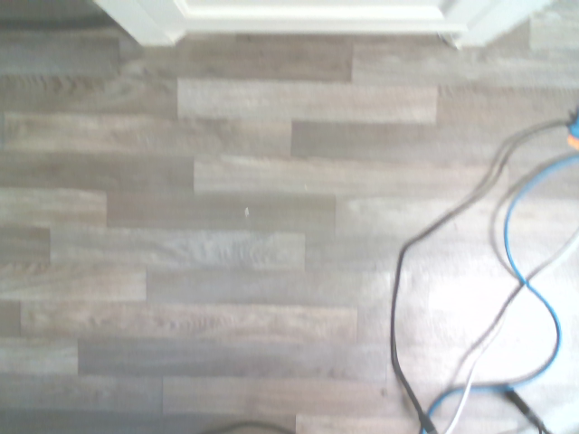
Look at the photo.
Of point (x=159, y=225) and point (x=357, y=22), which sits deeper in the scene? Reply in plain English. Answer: The more distant is point (x=159, y=225).
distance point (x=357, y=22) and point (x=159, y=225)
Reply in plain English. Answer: Around 474 millimetres.
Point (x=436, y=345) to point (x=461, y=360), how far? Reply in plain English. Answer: roughly 53 millimetres
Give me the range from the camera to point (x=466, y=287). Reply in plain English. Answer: Roughly 979 millimetres.
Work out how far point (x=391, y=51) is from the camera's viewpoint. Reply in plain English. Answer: 943 millimetres.
